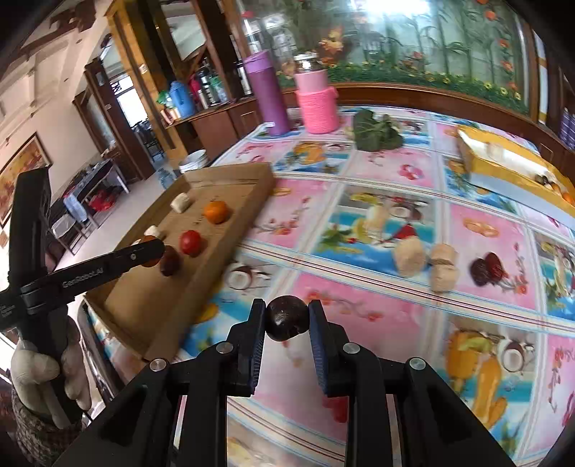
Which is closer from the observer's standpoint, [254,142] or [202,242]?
[202,242]

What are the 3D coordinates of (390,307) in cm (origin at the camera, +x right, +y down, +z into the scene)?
(9.0, 5.1, 16.7)

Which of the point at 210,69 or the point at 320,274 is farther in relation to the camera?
the point at 210,69

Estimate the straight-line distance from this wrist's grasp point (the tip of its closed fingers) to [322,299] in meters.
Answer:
0.07

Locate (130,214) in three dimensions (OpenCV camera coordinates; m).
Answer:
(-1.996, -0.431, 2.338)

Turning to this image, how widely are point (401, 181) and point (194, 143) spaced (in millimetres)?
2194

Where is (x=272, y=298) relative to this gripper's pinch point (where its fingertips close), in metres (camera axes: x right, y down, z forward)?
(-0.012, 0.011, 0.075)

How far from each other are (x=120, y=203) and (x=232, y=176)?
3589mm

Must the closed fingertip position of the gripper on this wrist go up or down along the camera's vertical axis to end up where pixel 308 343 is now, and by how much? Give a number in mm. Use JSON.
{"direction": "down", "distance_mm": 41}

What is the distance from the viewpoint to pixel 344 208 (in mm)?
261

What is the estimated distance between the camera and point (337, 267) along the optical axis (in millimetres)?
210

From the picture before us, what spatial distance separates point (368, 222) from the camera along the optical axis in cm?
23.6

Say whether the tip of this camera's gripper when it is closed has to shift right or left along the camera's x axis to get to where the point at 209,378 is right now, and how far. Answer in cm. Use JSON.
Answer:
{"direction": "left", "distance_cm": 2.4}

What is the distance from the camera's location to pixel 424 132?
355 millimetres

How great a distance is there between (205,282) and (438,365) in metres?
0.23

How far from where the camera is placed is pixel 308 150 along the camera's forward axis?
392mm

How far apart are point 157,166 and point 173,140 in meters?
1.88

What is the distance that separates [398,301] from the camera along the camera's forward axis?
0.553 ft

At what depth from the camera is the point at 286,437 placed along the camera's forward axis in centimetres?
11.7

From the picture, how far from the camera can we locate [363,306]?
0.18 metres

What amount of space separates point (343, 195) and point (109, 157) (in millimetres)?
4633

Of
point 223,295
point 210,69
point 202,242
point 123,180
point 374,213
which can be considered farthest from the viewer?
point 123,180

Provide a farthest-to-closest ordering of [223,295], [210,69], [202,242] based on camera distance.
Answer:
[210,69] > [202,242] > [223,295]

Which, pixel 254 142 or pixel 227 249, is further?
pixel 254 142

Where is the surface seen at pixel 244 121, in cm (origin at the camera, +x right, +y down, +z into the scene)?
(-27.7, -89.0, 136.2)

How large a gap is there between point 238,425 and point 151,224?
34.1 centimetres

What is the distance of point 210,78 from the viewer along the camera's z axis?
1.32m
